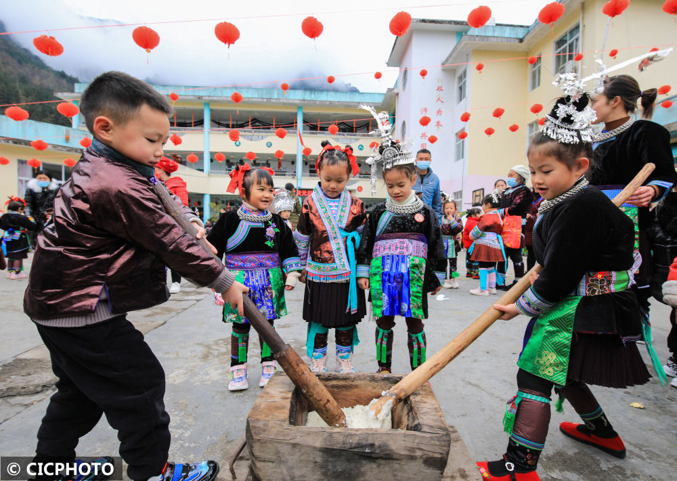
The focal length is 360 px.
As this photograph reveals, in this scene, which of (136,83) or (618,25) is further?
(618,25)

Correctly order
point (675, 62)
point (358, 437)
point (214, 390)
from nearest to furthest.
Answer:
point (358, 437)
point (214, 390)
point (675, 62)

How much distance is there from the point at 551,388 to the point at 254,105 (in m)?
24.2

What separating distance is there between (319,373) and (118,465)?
37.9 inches

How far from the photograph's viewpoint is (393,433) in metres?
1.09

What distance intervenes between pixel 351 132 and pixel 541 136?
23626 millimetres

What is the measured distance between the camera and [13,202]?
284 inches

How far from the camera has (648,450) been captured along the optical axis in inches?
68.8

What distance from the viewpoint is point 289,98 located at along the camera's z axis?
23062 millimetres

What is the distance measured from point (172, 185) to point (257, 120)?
21425mm

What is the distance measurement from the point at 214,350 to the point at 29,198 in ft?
23.7

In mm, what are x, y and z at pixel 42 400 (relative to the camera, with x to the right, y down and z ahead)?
(-1747, 944, 2154)

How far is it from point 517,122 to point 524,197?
9.25m

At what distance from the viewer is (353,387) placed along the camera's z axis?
160 centimetres

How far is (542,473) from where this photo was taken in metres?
1.60

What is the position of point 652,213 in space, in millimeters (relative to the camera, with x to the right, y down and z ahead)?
(2319, -200, 2693)

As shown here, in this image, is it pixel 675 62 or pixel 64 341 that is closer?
pixel 64 341

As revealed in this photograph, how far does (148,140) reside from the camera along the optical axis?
137 cm

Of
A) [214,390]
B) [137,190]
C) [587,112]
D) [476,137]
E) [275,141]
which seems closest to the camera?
[137,190]

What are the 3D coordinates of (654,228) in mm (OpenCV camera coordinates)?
(2222, -81, 2564)

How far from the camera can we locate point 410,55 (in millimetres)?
15922

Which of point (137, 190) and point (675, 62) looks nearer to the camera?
point (137, 190)

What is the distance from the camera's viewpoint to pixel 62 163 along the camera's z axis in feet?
62.6
